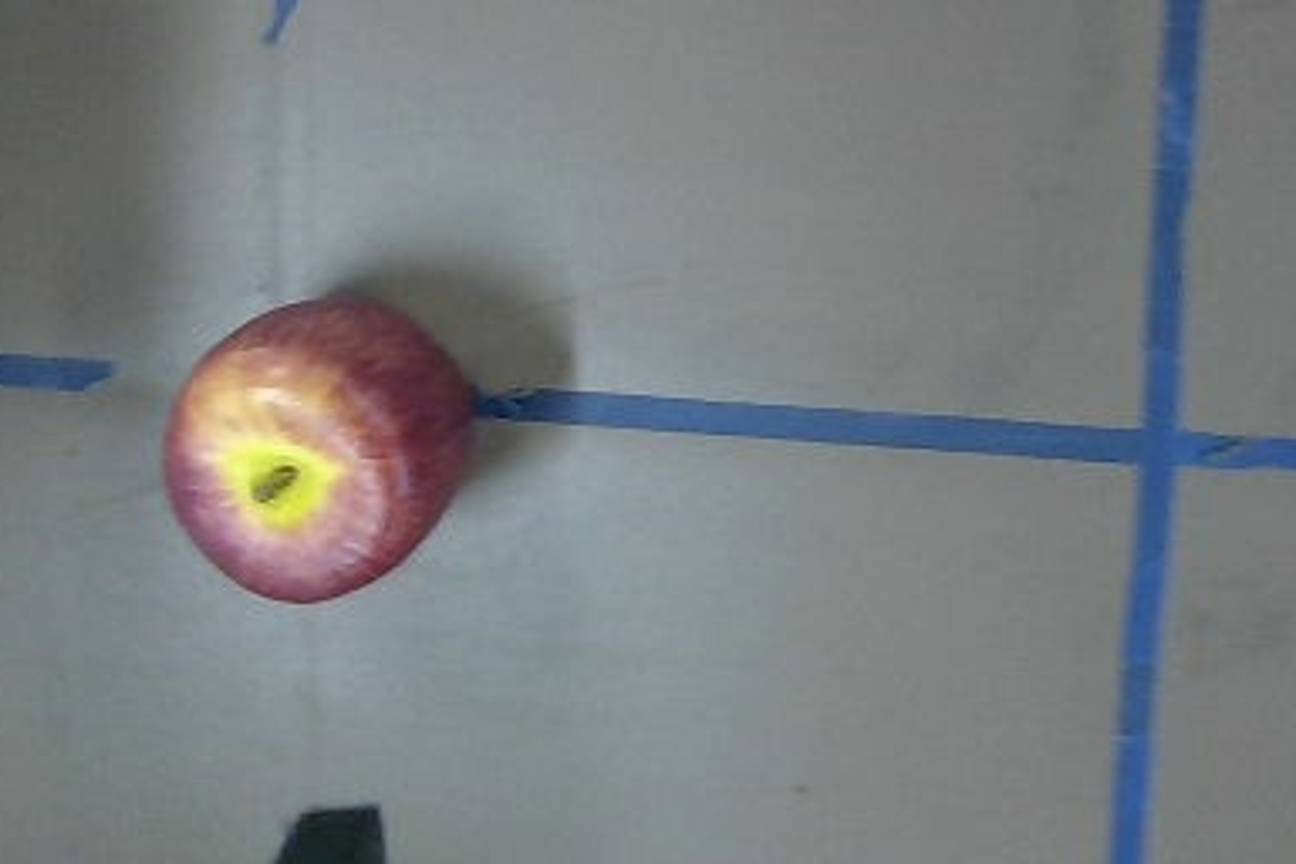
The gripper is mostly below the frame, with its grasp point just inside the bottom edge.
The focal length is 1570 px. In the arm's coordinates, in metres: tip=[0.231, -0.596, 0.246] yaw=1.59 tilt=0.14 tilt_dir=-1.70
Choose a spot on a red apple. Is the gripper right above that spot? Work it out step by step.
Red apple: pixel (315, 447)
Going straight down, the gripper lands at: (926, 389)
Gap right in the image ≈ -0.151 m
Gap up in the image ≈ -0.005 m
Image right, in the arm's axes = (cos(yaw), sin(yaw)) = (cos(1.59), sin(1.59)) = (-0.019, 1.000)
Image up, in the arm's axes = (-sin(yaw), cos(yaw)) = (-1.000, -0.019)
Move = gap right * image right + gap up * image up = -0.151 * (-0.019, 1.000) + (-0.005) * (-1.000, -0.019) = (0.008, -0.151) m
New position = tip + move = (0.231, -0.596) + (0.008, -0.151) = (0.239, -0.747) m
Length of the move = sqrt(0.008^2 + (-0.151)^2) = 0.151 m
Lined up (within 0.02 m)? 0.151 >= 0.02, so no
